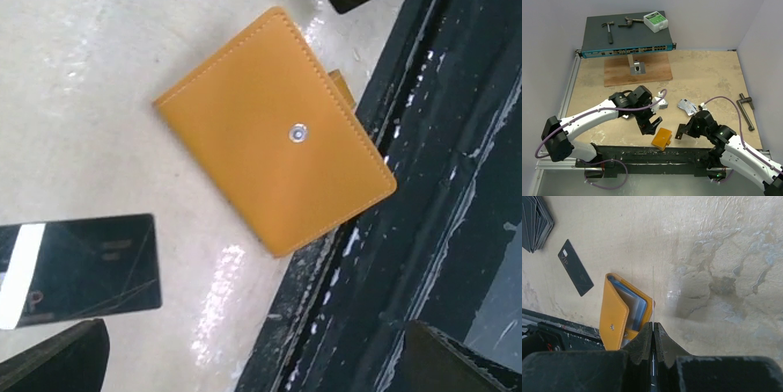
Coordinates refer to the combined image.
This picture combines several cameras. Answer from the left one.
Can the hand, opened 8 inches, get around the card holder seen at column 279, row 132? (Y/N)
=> Y
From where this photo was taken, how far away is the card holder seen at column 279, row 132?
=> About 9.3 inches from the camera.
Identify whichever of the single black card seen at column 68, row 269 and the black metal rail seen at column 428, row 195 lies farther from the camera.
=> The black metal rail is the farther one.
